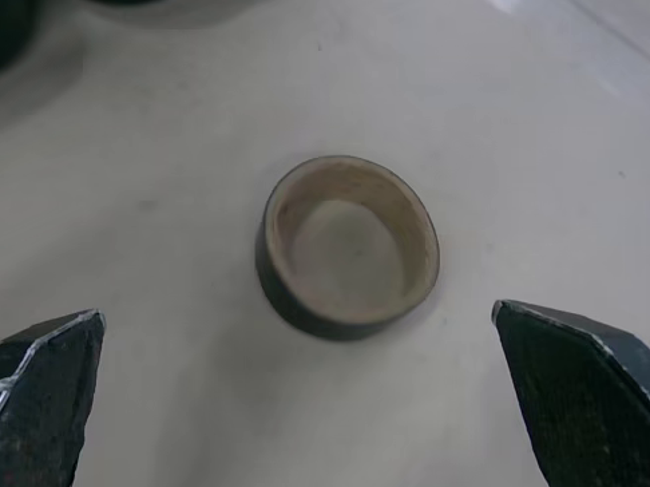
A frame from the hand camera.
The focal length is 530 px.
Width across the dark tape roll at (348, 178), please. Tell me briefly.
Around 2.2 inches across.

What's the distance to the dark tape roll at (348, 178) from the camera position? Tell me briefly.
6.2 inches from the camera.

